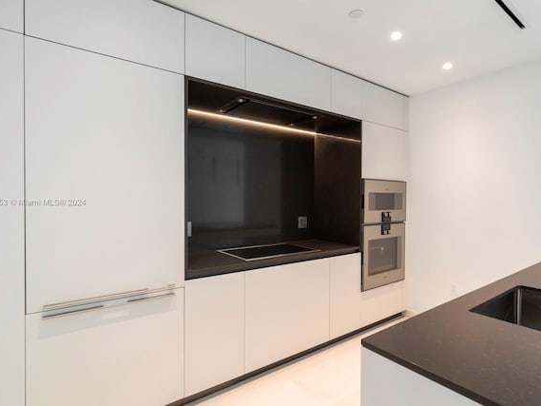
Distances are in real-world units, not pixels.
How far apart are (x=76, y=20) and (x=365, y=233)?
100 inches

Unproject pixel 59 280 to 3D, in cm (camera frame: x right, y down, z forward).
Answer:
(-100, 37, 138)

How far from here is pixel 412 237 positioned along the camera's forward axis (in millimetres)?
3207

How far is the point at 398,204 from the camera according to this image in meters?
3.12

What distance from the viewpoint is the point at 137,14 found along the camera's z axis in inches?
61.9

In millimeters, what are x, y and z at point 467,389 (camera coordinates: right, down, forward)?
(424, 401, 634)

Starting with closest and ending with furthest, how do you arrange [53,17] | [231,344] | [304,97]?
[53,17] → [231,344] → [304,97]

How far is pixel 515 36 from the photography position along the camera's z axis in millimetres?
2050

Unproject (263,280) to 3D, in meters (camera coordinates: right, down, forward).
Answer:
(-0.05, 0.55, 2.07)

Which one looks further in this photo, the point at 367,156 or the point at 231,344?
the point at 367,156

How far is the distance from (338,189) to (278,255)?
108 cm

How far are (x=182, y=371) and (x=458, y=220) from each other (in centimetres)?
274

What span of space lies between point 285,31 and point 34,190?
1.74 meters

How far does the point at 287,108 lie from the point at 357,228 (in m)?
1.28

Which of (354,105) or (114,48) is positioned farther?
(354,105)

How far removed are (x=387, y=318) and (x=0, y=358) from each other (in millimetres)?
3037

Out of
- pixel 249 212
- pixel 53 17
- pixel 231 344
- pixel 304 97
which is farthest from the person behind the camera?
pixel 249 212

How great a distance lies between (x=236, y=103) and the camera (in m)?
2.14

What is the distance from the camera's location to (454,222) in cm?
289

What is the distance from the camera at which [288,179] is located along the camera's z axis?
3.00 meters

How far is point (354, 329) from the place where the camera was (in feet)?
8.88

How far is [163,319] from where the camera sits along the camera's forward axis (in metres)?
1.67

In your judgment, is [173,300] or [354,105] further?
[354,105]
